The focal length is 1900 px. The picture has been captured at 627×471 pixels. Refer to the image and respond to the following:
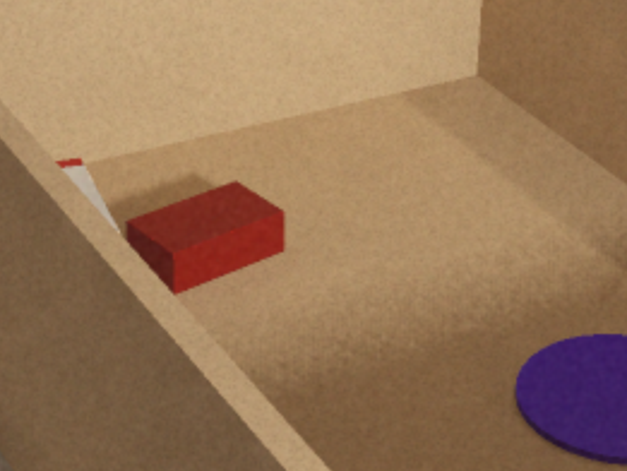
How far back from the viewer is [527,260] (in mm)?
975

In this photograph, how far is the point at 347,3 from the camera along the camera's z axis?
1092 millimetres

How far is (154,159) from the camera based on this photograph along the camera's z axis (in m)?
1.06

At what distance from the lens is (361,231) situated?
3.272 feet

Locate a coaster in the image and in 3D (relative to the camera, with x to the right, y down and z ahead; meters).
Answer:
[623,400], at (0.142, 0.075, 0.862)

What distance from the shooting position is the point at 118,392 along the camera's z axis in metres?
0.67

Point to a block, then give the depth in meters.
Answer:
(207, 236), 0.943 meters

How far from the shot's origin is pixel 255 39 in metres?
1.07
